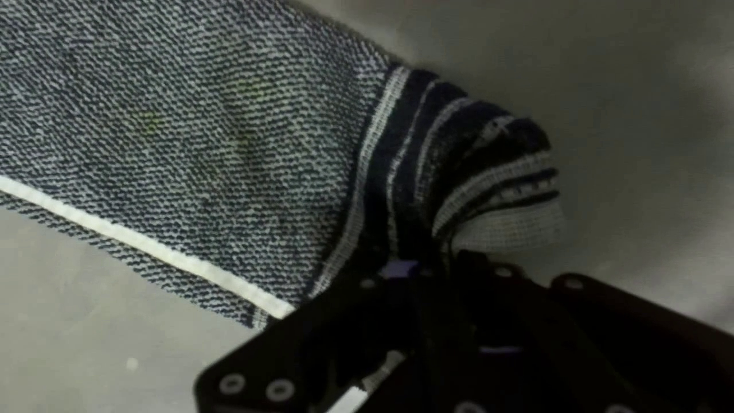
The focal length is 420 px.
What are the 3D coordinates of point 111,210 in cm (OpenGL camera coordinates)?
(-11.9, -0.1, -19.5)

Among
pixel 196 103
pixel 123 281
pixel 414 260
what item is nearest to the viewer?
pixel 414 260

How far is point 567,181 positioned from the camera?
0.192m

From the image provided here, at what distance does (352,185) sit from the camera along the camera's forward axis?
7.28 inches

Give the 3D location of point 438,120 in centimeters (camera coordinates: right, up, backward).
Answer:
(2.8, 3.5, -17.0)

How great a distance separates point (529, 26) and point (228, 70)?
0.134 meters

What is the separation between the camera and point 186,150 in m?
0.190

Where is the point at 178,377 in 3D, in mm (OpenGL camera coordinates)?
(-101, -90, -223)

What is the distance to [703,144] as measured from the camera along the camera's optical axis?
0.606 feet

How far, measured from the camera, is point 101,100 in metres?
0.190

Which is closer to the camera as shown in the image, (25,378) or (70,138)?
(70,138)

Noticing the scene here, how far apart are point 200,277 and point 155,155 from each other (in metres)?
0.060

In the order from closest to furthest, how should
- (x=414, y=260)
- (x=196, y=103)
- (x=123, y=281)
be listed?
(x=414, y=260)
(x=196, y=103)
(x=123, y=281)

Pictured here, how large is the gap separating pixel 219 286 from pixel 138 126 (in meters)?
0.081

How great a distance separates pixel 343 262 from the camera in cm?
18.6

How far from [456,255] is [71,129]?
0.179 meters

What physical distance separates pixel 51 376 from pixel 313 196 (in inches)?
7.20

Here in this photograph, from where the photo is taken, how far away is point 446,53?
0.621 feet

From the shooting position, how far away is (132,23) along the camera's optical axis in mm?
185

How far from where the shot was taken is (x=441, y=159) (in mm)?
164

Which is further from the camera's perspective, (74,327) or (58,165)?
(74,327)

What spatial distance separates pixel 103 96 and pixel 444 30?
0.156m

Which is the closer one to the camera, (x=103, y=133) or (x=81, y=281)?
(x=103, y=133)
